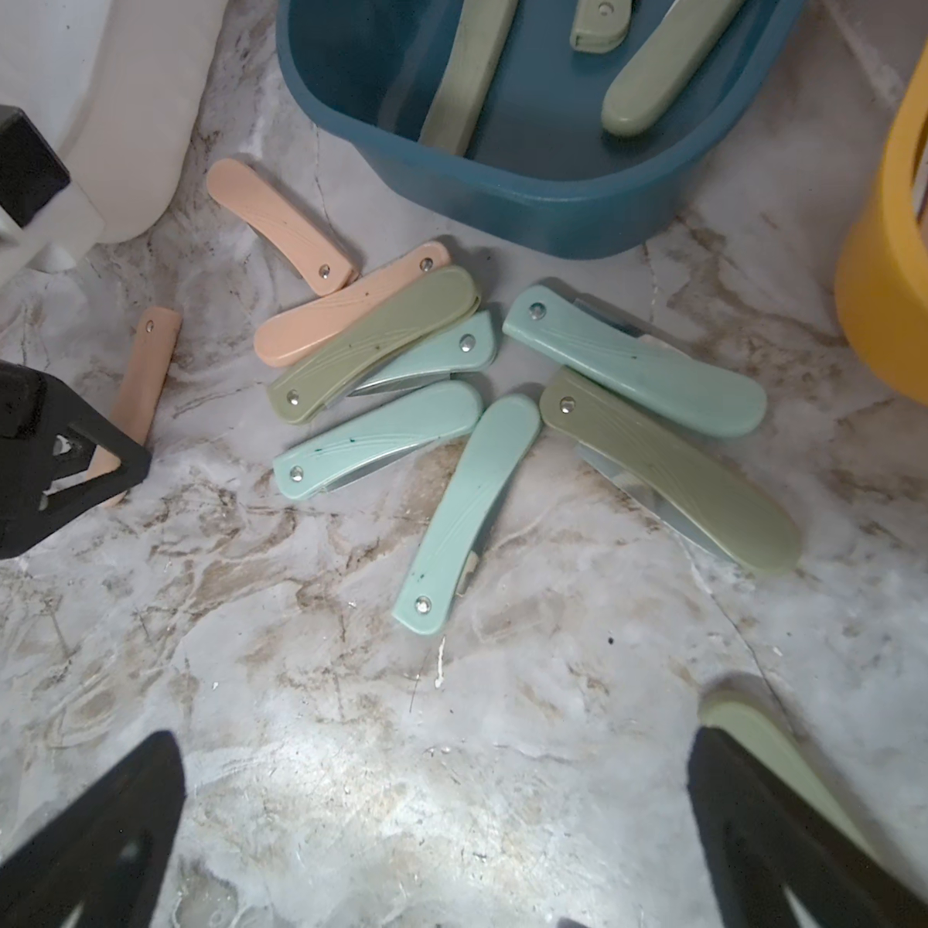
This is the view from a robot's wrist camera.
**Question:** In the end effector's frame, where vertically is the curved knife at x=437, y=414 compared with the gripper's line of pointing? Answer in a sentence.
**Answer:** Looking through the wrist camera, the vertical separation between the gripper's forward line and the curved knife at x=437, y=414 is 10 mm up.

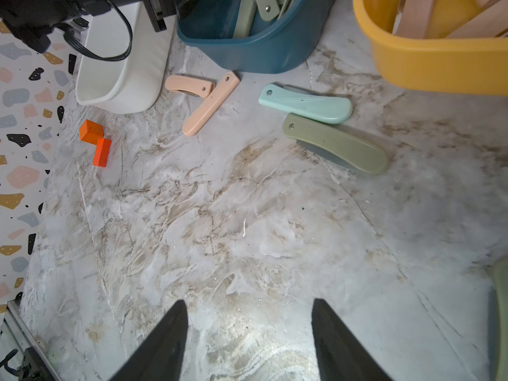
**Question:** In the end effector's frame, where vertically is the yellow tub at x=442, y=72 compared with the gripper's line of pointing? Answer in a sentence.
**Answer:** Looking through the wrist camera, the vertical separation between the gripper's forward line and the yellow tub is 89 mm up.

